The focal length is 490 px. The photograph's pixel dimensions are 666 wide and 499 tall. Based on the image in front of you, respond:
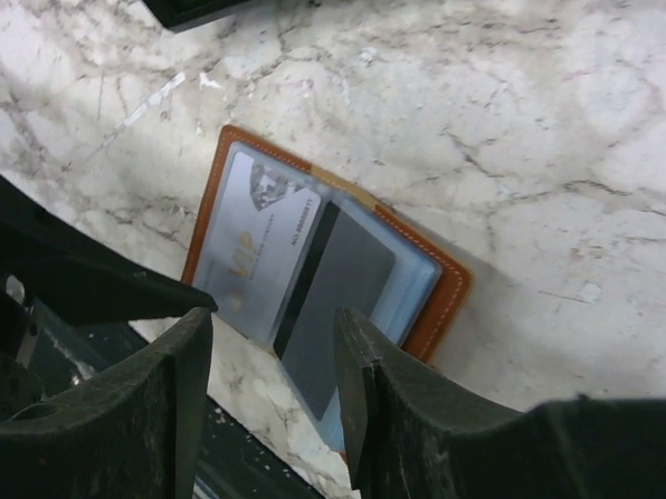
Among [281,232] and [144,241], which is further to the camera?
[144,241]

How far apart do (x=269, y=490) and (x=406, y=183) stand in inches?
7.74

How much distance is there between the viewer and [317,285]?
0.731 ft

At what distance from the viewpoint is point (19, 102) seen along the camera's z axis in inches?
14.46

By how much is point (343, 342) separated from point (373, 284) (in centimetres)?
7.2

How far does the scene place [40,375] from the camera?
402 millimetres

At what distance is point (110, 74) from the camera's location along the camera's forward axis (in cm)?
30.4

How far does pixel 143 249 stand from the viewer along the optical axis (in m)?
0.31

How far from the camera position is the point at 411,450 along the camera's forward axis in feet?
0.20

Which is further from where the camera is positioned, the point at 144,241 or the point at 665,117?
the point at 144,241

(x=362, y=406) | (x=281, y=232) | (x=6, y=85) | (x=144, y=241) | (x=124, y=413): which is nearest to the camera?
(x=124, y=413)

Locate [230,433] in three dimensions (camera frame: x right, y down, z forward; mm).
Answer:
(-63, 114, 292)

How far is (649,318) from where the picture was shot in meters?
0.17

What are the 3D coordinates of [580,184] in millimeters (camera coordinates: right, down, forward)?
(87, -23, 178)

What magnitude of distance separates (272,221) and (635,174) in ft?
0.48

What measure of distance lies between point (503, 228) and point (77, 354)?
33.5 centimetres

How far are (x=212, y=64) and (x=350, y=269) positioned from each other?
14.0 centimetres

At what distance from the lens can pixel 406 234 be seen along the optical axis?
202 mm

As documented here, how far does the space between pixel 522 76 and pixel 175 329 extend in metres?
0.15

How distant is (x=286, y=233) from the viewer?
0.23 metres

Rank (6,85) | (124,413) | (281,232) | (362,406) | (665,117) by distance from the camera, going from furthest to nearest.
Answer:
(6,85)
(281,232)
(665,117)
(362,406)
(124,413)

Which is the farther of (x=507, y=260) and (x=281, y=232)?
(x=281, y=232)

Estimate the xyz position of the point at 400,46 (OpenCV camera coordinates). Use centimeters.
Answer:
(2.8, -8.5, 20.5)
